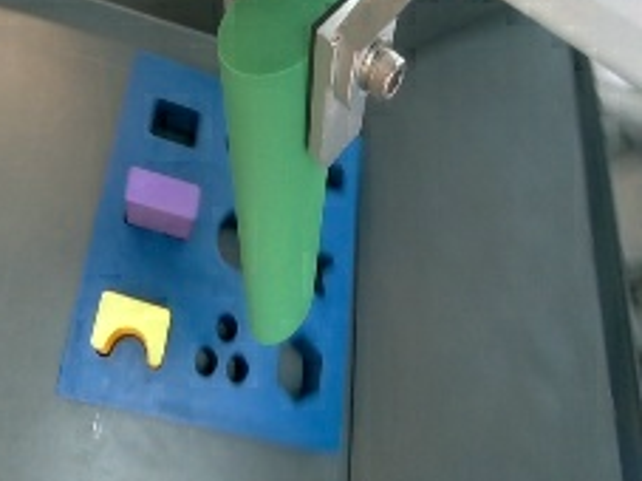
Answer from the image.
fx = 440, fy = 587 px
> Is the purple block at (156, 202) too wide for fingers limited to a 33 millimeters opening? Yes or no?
Yes.
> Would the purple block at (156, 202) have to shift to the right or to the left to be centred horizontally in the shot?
Right.
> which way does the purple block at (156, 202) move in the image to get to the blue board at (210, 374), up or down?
Down.
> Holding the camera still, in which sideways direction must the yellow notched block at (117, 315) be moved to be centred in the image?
Right.
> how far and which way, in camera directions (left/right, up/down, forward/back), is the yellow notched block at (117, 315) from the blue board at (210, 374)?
Left 53 millimeters, then up 56 millimeters, then back 78 millimeters.
